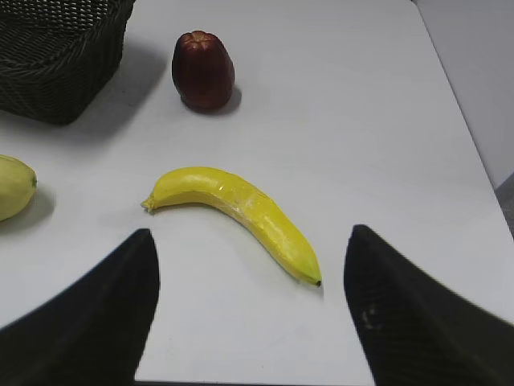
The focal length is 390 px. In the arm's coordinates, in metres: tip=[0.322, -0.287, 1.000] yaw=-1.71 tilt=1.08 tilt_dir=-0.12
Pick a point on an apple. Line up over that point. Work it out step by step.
Apple: pixel (203, 70)
Where the gripper would land: below the picture
Offset right in the picture ≈ -0.053 m
Offset up in the picture ≈ 0.290 m
Picture right, in the arm's axes = (cos(yaw), sin(yaw)) = (cos(-1.71), sin(-1.71)) = (-0.139, -0.990)
Picture up, in the arm's axes = (-sin(yaw), cos(yaw)) = (0.990, -0.139)
Move = offset right * picture right + offset up * picture up = -0.053 * (-0.139, -0.990) + 0.290 * (0.990, -0.139) = (0.294, 0.012) m
Target = tip + move = (0.322, -0.287) + (0.294, 0.012) = (0.616, -0.275) m
Distance to move = sqrt(0.294^2 + 0.012^2) = 0.294 m
Lined up to begin with (within 0.02 m)? 0.294 >= 0.02, so no
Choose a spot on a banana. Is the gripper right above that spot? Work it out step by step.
Banana: pixel (237, 213)
Where the gripper would land: below the picture
Offset right in the picture ≈ -0.017 m
Offset up in the picture ≈ 0.139 m
Picture right, in the arm's axes = (cos(yaw), sin(yaw)) = (cos(-1.71), sin(-1.71)) = (-0.139, -0.990)
Picture up, in the arm's axes = (-sin(yaw), cos(yaw)) = (0.990, -0.139)
Move = offset right * picture right + offset up * picture up = -0.017 * (-0.139, -0.990) + 0.139 * (0.990, -0.139) = (0.140, -0.002) m
Target = tip + move = (0.322, -0.287) + (0.140, -0.002) = (0.462, -0.289) m
Distance to move = sqrt(0.140^2 + (-0.002)^2) = 0.140 m
Lined up (within 0.02 m)? 0.140 >= 0.02, so no
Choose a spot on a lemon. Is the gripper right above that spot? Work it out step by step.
Lemon: pixel (14, 186)
Where the gripper would land: below the picture
Offset right in the picture ≈ -0.205 m
Offset up in the picture ≈ 0.149 m
Picture right, in the arm's axes = (cos(yaw), sin(yaw)) = (cos(-1.71), sin(-1.71)) = (-0.139, -0.990)
Picture up, in the arm's axes = (-sin(yaw), cos(yaw)) = (0.990, -0.139)
Move = offset right * picture right + offset up * picture up = -0.205 * (-0.139, -0.990) + 0.149 * (0.990, -0.139) = (0.176, 0.182) m
Target = tip + move = (0.322, -0.287) + (0.176, 0.182) = (0.498, -0.105) m
Distance to move = sqrt(0.176^2 + 0.182^2) = 0.253 m
Lined up (within 0.02 m)? 0.253 >= 0.02, so no
